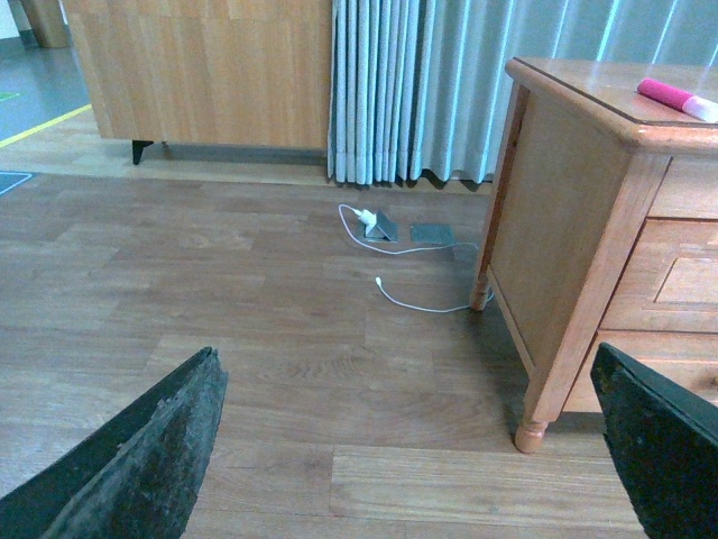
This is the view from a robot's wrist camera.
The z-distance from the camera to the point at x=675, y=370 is 58.3 cm.
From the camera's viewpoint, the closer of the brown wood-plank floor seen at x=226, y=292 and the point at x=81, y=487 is the point at x=81, y=487.
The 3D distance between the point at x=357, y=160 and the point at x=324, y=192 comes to 15.9 cm.
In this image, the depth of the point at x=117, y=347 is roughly 89.3 cm.
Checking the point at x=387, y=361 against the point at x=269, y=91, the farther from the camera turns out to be the point at x=269, y=91.
